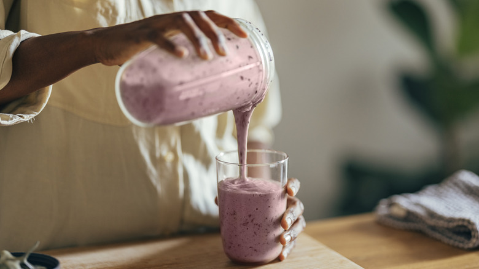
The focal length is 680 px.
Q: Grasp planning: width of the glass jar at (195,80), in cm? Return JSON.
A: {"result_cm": 8.5}
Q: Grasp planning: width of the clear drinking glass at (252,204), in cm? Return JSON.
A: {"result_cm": 8.2}
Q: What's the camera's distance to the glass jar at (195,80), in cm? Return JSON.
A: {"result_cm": 68.0}
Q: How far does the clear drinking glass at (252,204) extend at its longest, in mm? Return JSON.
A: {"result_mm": 139}
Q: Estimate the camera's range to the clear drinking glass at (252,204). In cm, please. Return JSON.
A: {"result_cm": 82.5}
